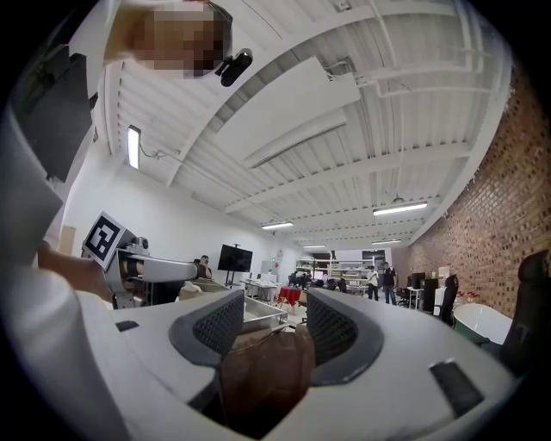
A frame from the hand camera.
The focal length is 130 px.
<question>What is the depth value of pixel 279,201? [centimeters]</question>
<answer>~338.4 cm</answer>
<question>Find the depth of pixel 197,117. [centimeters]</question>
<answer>~133.3 cm</answer>
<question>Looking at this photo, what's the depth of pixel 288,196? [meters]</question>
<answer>~3.101 m</answer>
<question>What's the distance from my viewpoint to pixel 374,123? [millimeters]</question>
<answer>~1180 mm</answer>
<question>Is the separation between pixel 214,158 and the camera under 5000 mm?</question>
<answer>Yes</answer>
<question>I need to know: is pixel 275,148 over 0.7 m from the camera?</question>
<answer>Yes</answer>
